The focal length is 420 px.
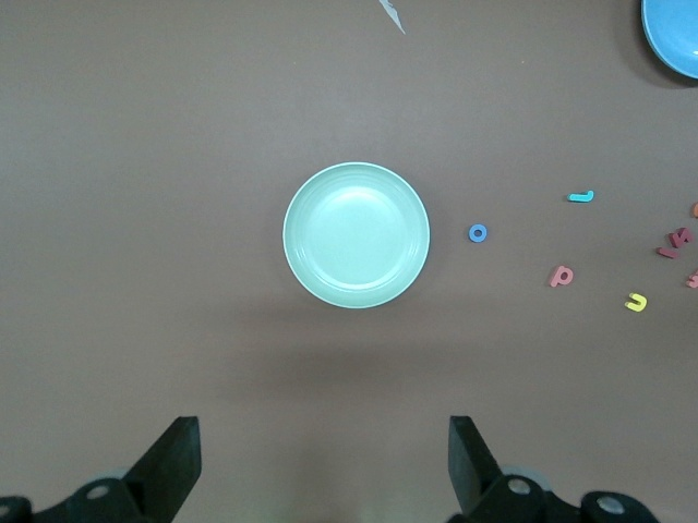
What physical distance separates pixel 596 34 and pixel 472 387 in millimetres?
511

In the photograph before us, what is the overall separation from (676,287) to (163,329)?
746 mm

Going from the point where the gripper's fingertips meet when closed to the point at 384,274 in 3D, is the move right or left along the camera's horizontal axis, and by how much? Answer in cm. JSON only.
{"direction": "right", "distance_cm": 5.5}

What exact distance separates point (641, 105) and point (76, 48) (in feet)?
2.486

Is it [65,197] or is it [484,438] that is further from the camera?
[484,438]

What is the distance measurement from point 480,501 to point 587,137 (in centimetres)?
59.4

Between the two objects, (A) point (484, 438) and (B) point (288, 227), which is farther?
(A) point (484, 438)

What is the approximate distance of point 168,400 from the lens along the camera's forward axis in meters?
0.629

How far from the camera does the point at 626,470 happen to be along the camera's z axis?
64.6cm

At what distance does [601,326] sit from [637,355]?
0.241 feet

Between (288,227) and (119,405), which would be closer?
(288,227)

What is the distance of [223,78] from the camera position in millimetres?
560

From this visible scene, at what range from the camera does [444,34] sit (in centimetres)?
55.1

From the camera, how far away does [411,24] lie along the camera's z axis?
1.800 feet

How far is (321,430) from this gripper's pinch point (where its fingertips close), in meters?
0.509

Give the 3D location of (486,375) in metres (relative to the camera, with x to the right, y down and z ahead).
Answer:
(0.199, 0.162, 0.623)

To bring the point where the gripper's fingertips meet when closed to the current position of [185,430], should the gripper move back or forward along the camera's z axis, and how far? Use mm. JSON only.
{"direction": "back", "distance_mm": 26}

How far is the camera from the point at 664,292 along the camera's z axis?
0.605 meters

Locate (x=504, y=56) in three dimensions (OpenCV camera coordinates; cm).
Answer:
(20.1, -27.8, 55.5)

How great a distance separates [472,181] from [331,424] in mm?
410

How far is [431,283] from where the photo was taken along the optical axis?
1.979ft

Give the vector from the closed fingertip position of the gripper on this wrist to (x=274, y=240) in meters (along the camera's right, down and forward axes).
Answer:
(-0.099, -0.099, 0.429)

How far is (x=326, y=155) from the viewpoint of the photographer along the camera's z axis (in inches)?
22.67

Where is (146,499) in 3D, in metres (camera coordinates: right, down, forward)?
(-0.056, 0.064, 0.114)

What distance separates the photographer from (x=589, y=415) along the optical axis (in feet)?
2.077
